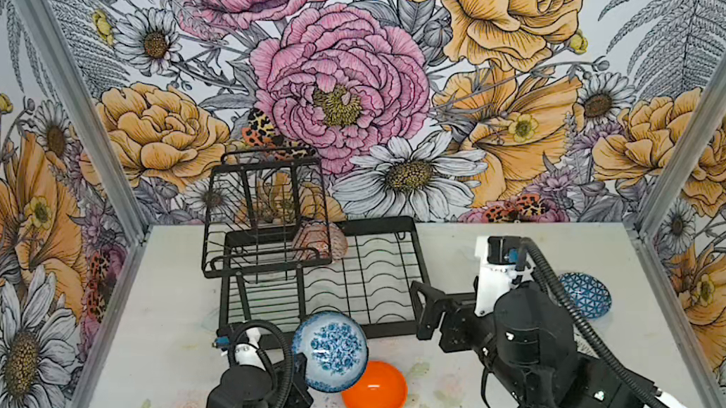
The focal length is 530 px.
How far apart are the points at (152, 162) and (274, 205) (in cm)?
27.0
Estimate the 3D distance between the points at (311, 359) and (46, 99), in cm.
65.8
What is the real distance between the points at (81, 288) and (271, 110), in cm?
51.0
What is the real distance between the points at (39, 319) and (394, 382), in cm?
61.5
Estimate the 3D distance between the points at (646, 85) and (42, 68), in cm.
108.9
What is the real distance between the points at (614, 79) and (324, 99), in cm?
54.7
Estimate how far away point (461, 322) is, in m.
0.609
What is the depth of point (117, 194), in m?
1.168
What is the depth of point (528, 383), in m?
0.533
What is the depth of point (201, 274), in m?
0.837
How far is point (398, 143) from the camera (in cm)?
110.3
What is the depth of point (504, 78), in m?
1.000
